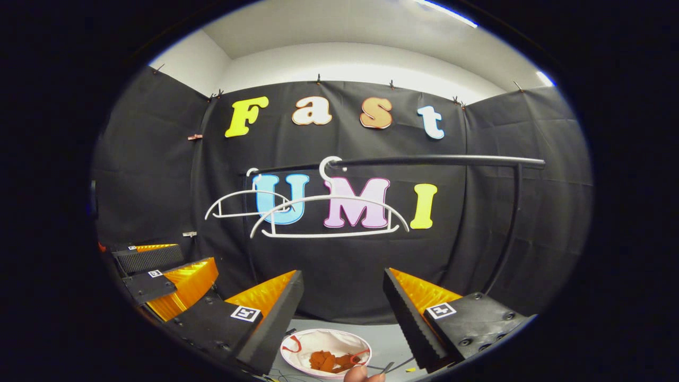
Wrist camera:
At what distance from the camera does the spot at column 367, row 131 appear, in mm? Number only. 899
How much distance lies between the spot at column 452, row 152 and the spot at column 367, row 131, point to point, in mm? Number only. 619
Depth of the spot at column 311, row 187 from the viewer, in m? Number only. 0.838
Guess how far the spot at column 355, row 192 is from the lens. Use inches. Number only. 33.5
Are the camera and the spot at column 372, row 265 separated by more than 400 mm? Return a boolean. True
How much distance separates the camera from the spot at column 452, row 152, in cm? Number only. 95.3
